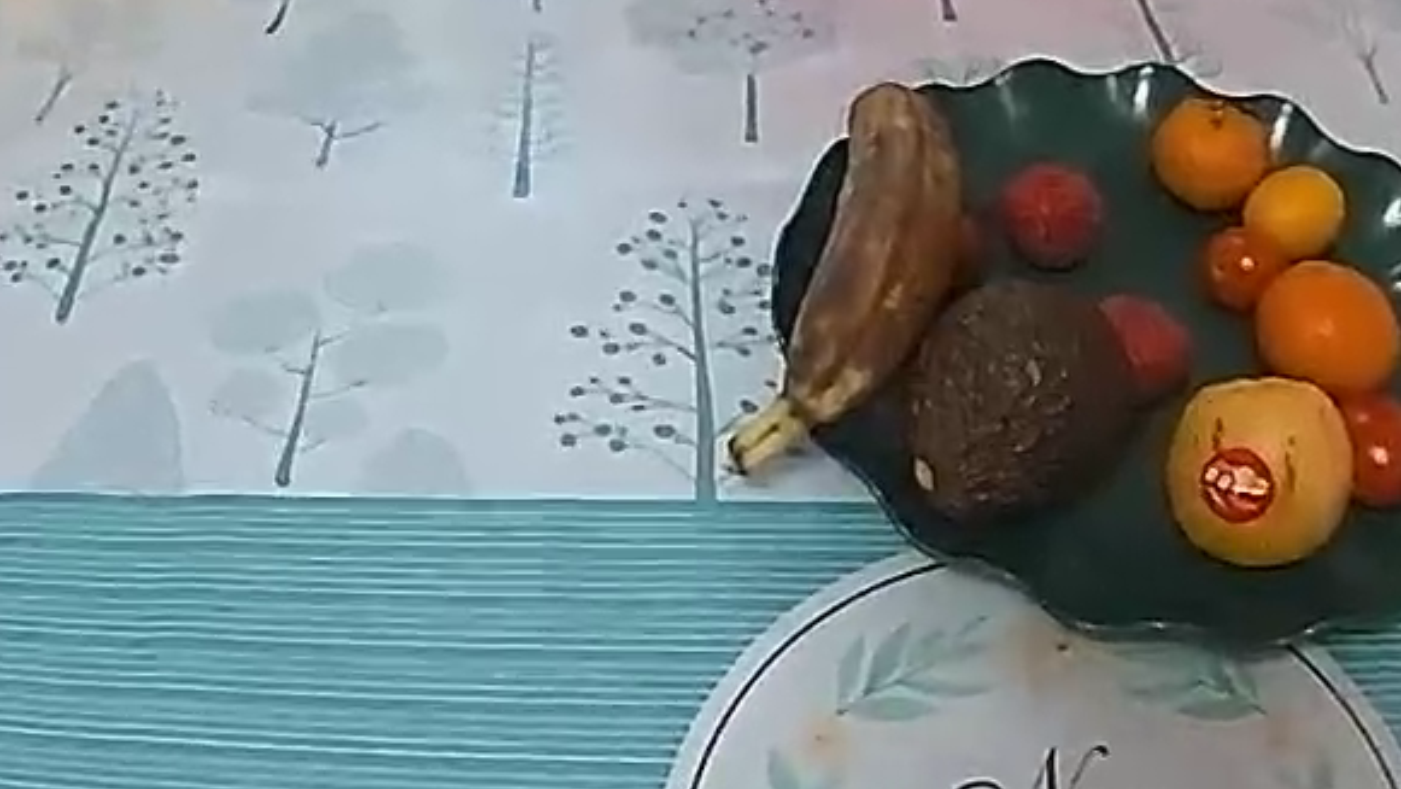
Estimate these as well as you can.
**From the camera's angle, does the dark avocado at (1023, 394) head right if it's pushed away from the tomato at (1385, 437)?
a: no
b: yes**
a: no

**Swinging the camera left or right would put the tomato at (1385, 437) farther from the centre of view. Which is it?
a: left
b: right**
a: left

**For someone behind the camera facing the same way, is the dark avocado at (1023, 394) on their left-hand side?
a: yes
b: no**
b: no

